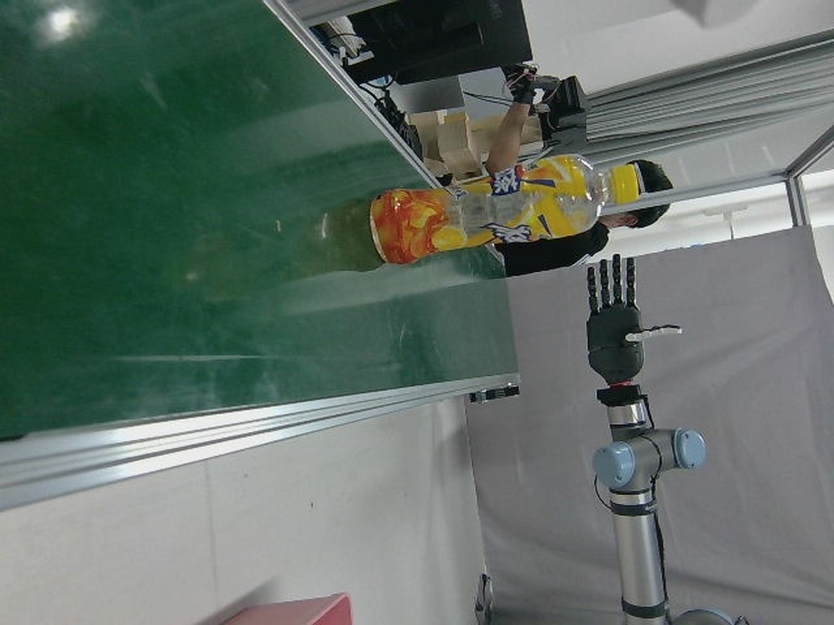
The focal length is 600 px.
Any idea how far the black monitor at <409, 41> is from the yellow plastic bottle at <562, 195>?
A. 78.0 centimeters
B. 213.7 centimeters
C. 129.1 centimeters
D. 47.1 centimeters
A

